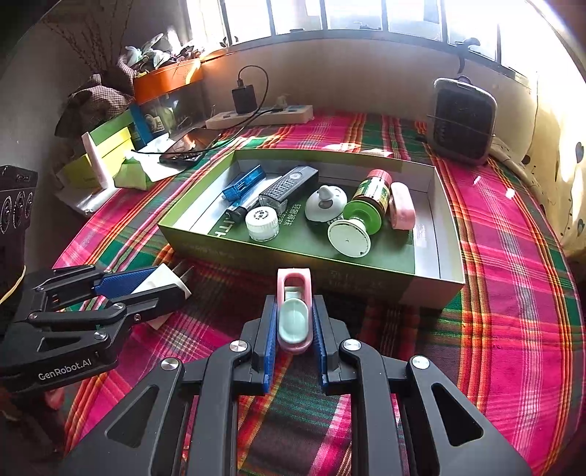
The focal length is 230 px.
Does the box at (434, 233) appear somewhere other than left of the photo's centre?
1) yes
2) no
1) yes
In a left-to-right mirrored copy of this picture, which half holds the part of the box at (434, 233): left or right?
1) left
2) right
1) left
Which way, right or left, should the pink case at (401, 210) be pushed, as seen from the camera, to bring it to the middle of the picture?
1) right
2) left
2) left
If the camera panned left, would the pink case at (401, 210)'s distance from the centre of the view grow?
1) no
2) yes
2) yes
